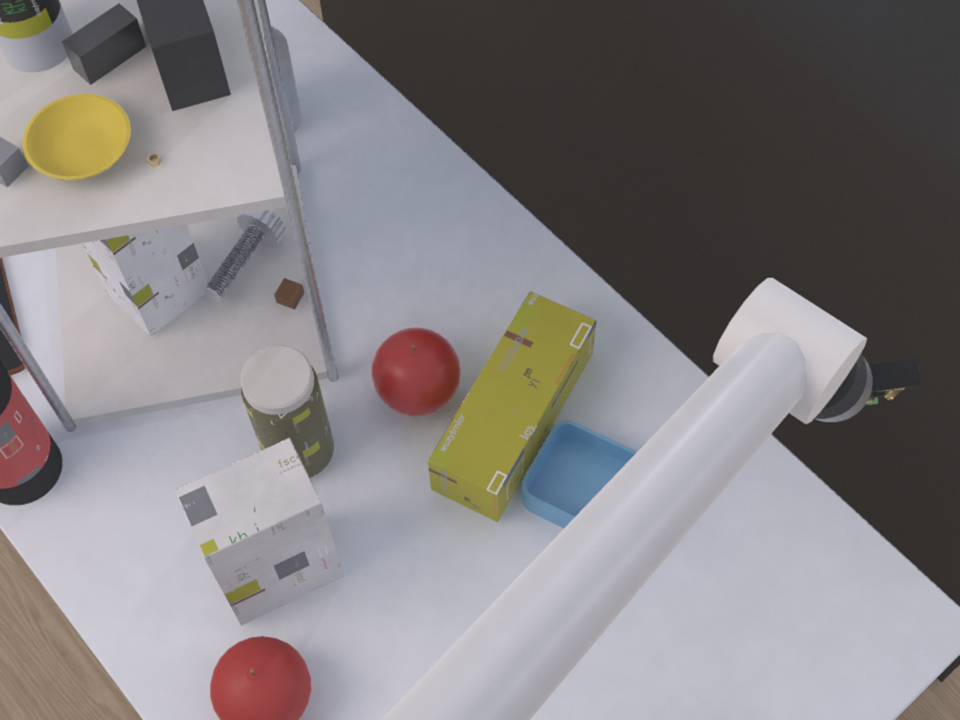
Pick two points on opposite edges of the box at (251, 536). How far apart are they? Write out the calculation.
Actual span ≈ 9.8 cm
Edge pixels: (205, 558), (321, 505)
Span in the image = √((321 − 205)² + (558 − 505)²) = 128 px
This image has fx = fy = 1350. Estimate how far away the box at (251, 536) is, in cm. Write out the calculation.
Distance from the camera = focal length × actual span / span in the image = 1350 × 9.8 / 128 = 103.4 cm
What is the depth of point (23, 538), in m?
1.236
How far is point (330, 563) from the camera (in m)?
1.174
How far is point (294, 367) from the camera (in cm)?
114.7
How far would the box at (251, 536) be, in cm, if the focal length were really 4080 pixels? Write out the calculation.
Distance from the camera = focal length × actual span / span in the image = 4080 × 9.8 / 128 = 312.4 cm
